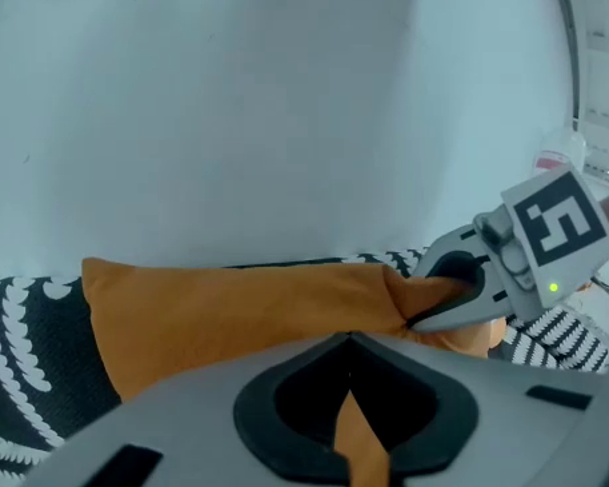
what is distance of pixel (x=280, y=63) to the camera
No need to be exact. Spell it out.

Seventeen centimetres

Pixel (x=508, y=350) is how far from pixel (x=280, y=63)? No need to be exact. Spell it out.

Eighty-nine centimetres

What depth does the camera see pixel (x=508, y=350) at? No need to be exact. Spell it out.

Forty centimetres

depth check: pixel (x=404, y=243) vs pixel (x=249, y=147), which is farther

Pixel (x=404, y=243)

